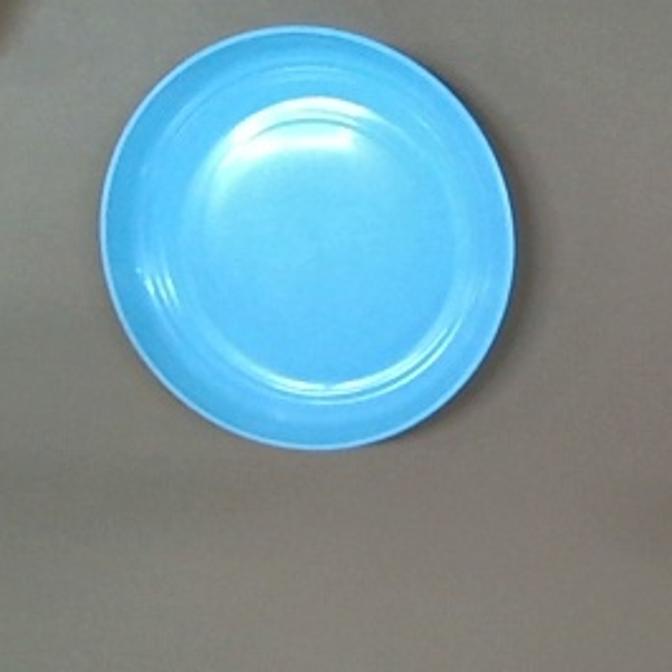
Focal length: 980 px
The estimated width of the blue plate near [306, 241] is 201 mm.
